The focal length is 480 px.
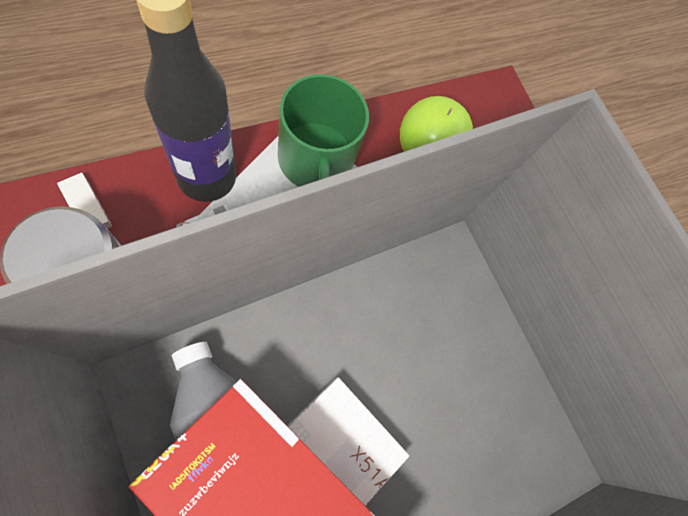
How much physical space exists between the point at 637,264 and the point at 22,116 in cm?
147.0

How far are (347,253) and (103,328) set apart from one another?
204 millimetres

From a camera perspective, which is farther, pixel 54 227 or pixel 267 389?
pixel 267 389

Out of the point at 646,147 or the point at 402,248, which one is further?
the point at 646,147

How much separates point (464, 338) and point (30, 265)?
37.8 cm

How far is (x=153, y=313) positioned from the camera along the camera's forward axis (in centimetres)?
35.3

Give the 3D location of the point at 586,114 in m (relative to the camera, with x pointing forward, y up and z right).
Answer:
(0.328, 0.098, 0.165)

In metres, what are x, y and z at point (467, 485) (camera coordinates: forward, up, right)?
(0.441, -0.208, 0.113)

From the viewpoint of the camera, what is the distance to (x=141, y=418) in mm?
415

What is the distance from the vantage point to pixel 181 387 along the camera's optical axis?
38.5 cm

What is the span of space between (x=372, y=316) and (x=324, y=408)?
0.104 meters

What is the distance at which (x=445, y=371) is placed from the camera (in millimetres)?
470

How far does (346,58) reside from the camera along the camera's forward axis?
1.501 meters

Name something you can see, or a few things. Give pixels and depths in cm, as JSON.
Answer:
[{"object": "mug", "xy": [320, 125], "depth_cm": 53.0}, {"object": "block", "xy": [82, 197], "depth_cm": 45.5}, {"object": "box", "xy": [349, 440], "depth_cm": 41.1}, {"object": "bottle", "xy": [187, 102], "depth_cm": 34.2}]

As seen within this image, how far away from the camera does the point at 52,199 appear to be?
0.464m

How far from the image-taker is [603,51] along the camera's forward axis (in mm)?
1683

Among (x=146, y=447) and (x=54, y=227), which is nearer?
(x=54, y=227)

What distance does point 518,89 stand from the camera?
595 millimetres
